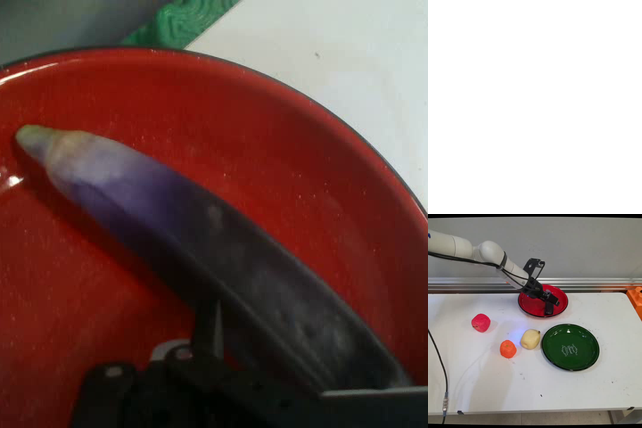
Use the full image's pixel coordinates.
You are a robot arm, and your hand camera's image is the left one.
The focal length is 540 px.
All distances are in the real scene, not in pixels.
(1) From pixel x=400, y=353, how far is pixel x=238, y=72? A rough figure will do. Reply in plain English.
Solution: The distance is about 14 centimetres.
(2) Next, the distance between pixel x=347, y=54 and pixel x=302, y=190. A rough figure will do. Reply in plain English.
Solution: 10 centimetres or so.
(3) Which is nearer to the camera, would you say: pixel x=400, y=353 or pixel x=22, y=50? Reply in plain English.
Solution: Pixel x=400, y=353.
